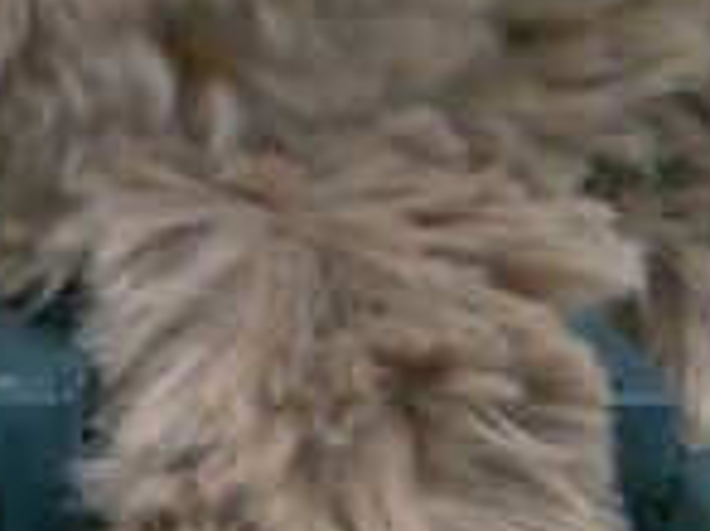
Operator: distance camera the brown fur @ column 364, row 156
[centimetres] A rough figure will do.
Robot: Approx. 8 centimetres
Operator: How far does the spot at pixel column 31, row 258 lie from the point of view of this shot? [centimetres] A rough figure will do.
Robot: Approx. 8 centimetres
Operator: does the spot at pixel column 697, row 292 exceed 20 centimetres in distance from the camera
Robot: No
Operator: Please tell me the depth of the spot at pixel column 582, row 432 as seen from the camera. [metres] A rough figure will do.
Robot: Approx. 0.08 metres
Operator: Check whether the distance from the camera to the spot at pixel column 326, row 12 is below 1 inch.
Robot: No
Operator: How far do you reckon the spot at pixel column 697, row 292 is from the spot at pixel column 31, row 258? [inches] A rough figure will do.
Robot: Approx. 2 inches
